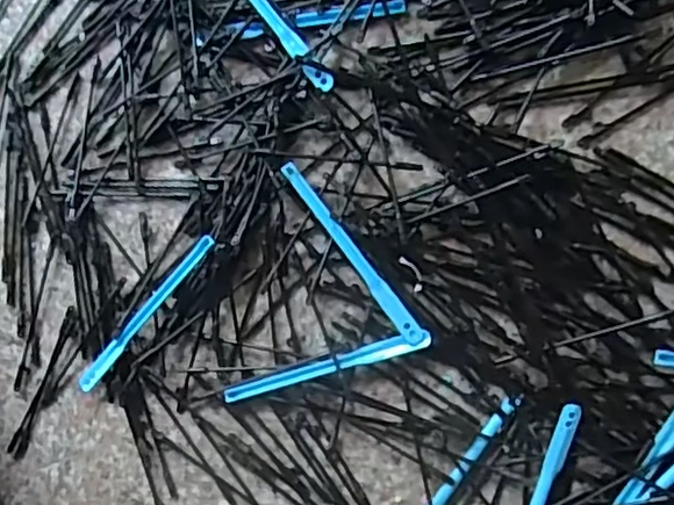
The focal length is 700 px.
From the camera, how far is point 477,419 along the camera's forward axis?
0.457m

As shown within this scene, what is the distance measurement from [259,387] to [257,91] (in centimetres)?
19.9

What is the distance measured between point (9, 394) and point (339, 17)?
1.161 ft

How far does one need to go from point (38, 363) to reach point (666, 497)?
42.8cm

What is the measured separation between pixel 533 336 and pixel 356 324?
11.3cm

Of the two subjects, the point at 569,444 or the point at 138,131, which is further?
the point at 138,131

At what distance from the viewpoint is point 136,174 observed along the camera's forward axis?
483 millimetres

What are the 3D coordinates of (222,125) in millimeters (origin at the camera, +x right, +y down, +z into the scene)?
(-78, -86, 478)

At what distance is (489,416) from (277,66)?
273 millimetres

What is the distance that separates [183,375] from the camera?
18.90 inches

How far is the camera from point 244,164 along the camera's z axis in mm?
473

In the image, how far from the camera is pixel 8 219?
19.57 inches

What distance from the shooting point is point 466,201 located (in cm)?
45.1

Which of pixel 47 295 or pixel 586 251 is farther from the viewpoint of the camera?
pixel 47 295

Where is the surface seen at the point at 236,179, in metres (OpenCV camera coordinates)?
(-0.068, -0.049, 0.472)

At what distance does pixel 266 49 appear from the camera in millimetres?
477

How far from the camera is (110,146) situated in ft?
1.606

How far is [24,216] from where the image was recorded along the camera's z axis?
1.624 feet

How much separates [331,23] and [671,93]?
21.8 cm

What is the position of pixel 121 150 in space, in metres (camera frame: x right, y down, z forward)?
(-0.150, -0.071, 0.483)
